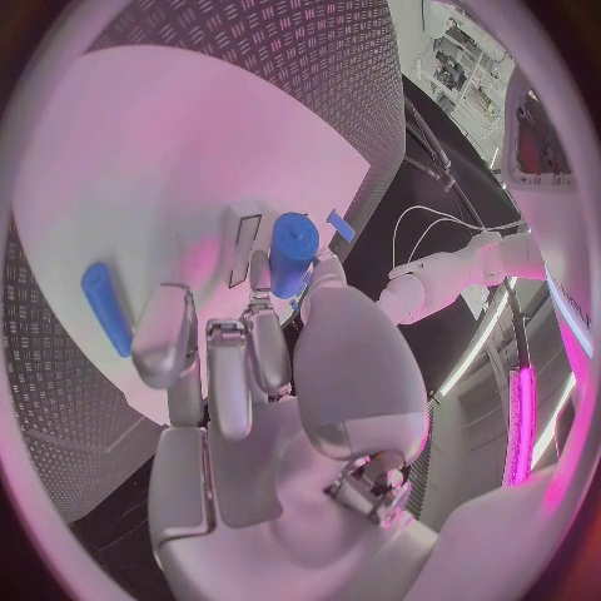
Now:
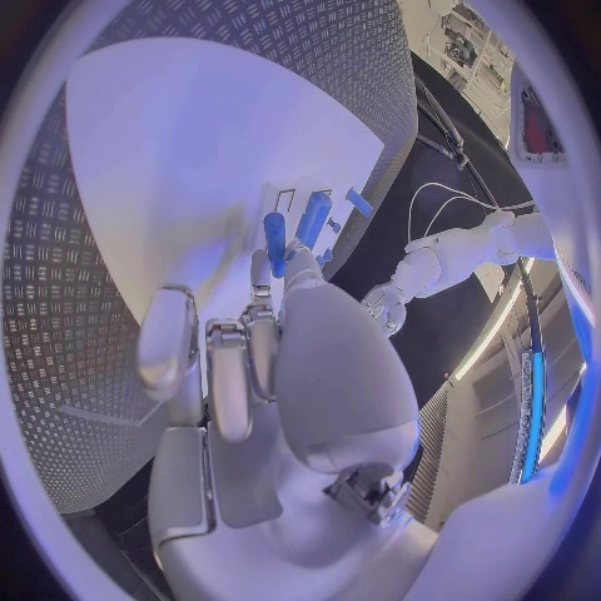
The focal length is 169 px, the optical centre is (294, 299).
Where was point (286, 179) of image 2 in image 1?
[253, 203]
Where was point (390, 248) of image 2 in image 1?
[372, 275]
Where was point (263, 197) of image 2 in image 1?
[223, 223]
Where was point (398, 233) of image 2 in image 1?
[382, 259]
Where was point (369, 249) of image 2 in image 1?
[353, 272]
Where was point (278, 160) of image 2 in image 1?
[241, 181]
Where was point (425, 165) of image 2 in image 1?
[410, 188]
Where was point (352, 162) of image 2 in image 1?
[334, 183]
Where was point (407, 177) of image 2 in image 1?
[392, 199]
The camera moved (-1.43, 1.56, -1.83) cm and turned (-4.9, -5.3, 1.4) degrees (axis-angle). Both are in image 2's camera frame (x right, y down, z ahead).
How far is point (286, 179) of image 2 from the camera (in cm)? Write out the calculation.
Match in image 1: (253, 203)
Lens distortion: too large to triangulate
Estimated depth ≈ 12.6 cm
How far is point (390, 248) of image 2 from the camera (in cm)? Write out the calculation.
Match in image 1: (372, 275)
Lens distortion: too large to triangulate
Estimated depth ≈ 70.4 cm
